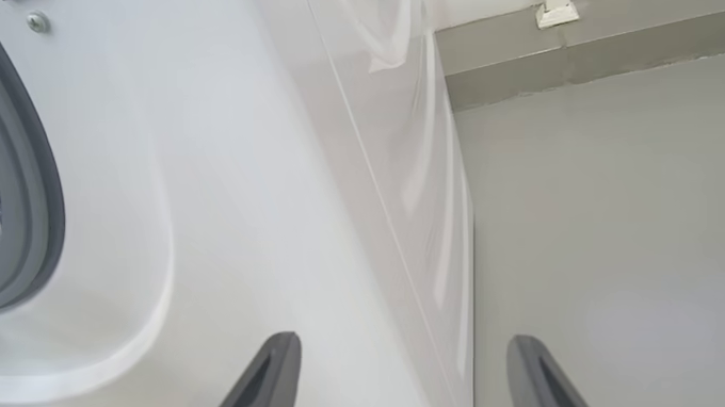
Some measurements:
### How far back from the lens is the point at column 171, row 401?
about 36.0 cm

### Camera-to-point at column 163, row 346 range?
about 31.9 cm

### How far away does the point at column 110, row 353 sit from the point where this was shot?
about 35.8 cm

